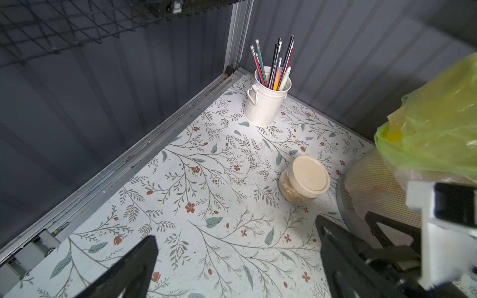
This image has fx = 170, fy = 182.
Along the tool axis, the teal pen near <260, 61> sits beyond the tool tip by 38 centimetres.
For the TCP to aim directly at the teal pen near <260, 61>, the required in-plane correction is 5 centimetres right and 8 centimetres up.
Horizontally, the jar is offset from the gripper to the right.
The approach-axis offset between the TCP and the jar is 19 centimetres.
